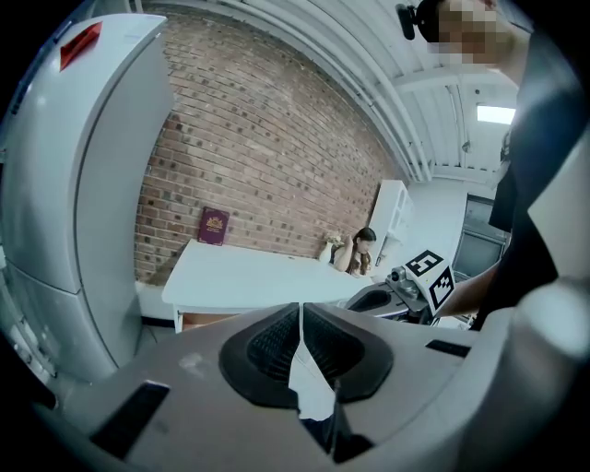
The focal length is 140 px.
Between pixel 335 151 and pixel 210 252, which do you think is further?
pixel 335 151

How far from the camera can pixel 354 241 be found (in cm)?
132.5

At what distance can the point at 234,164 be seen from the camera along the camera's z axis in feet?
2.56

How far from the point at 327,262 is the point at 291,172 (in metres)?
0.85

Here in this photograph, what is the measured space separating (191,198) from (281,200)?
0.61 meters

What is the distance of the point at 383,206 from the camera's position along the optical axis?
5.019ft

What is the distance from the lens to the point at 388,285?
22.5cm

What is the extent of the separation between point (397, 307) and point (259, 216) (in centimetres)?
92.9

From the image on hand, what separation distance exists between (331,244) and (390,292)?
3.520 feet

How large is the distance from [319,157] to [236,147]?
668mm

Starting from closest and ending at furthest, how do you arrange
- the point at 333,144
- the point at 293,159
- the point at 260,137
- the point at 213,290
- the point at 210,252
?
the point at 213,290
the point at 210,252
the point at 260,137
the point at 293,159
the point at 333,144

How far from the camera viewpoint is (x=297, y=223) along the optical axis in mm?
1149

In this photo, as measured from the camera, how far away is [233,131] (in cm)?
71.1

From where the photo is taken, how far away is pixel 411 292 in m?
0.17

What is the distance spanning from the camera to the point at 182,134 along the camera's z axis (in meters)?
0.56

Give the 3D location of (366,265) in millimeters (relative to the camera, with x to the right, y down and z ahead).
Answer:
(701, 296, 1318)

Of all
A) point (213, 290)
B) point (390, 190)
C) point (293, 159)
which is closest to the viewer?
point (213, 290)

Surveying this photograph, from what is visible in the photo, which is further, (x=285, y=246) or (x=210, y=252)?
(x=285, y=246)

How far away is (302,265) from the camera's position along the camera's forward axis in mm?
1026

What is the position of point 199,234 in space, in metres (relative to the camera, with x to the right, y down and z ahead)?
(-0.590, -0.008, 0.744)

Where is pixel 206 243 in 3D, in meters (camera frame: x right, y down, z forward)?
(-0.564, 0.049, 0.773)

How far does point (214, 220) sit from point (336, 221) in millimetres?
1088

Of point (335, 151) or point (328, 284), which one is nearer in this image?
point (328, 284)
